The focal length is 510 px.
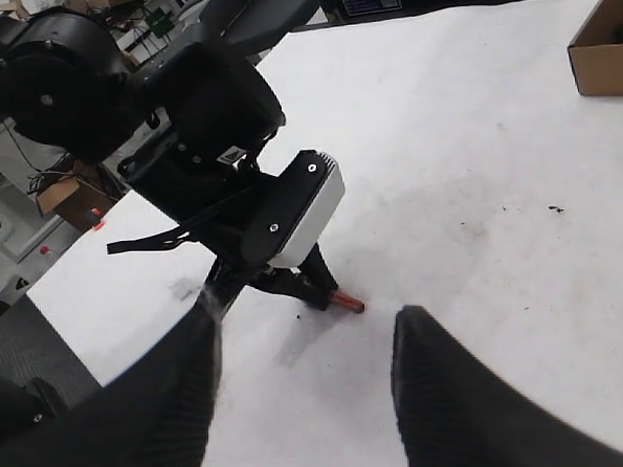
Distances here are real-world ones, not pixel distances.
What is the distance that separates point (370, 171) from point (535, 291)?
227 millimetres

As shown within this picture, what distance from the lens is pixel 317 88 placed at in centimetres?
72.6

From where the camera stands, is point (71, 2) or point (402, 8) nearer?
point (402, 8)

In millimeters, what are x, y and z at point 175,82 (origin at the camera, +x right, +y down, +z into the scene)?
(-73, -81, 274)

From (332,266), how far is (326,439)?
152 mm

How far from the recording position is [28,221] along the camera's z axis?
9.993 ft

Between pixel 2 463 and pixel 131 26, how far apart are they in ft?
9.944

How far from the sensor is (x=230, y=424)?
0.401 metres

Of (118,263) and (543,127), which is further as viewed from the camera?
(118,263)

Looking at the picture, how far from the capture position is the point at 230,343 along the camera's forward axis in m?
0.460

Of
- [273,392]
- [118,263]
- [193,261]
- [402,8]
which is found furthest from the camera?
[402,8]

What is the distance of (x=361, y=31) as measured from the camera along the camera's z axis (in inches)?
30.69

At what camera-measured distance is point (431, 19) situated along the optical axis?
688 mm

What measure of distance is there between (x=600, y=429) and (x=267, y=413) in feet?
0.709

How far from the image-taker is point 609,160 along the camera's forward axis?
0.384m

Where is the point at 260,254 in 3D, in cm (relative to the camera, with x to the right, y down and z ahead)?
(-2.9, 1.2, 29.8)

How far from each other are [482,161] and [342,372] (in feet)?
0.714

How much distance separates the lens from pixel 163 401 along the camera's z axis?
7.7cm

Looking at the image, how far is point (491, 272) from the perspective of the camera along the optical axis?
0.372 meters

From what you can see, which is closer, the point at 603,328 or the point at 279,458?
the point at 603,328

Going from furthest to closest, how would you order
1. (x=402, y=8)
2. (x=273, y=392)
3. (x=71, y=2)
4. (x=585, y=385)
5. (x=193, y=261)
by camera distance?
1. (x=71, y=2)
2. (x=402, y=8)
3. (x=193, y=261)
4. (x=273, y=392)
5. (x=585, y=385)

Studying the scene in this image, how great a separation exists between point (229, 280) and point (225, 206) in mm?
57

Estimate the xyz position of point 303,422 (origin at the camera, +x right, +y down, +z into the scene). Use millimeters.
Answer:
(-6, 130, 369)
